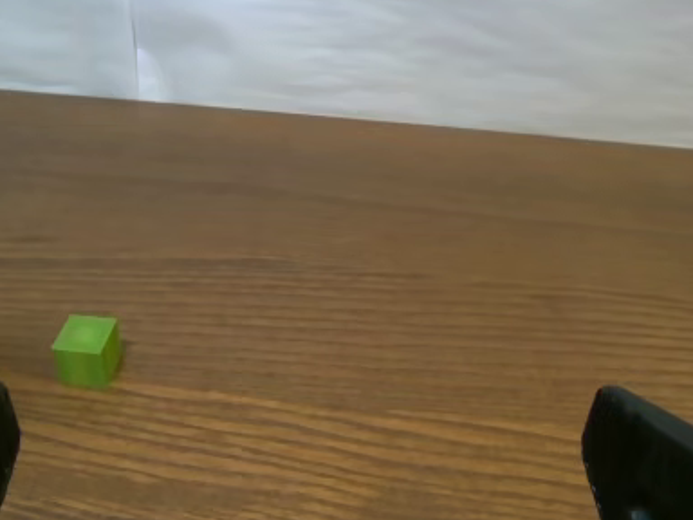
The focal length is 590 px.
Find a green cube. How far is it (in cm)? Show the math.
Location: (85, 349)
Edge pixels: (87, 315), (87, 387)
Apparent size = 387 - 315 = 72 px
True size ≈ 3.9 cm
Distance from the camera = focal length · true size / apparent size = 590 · 3.9 / 72 = 32.0 cm
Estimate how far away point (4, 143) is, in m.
0.543
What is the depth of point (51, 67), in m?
0.633
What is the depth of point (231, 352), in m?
0.341
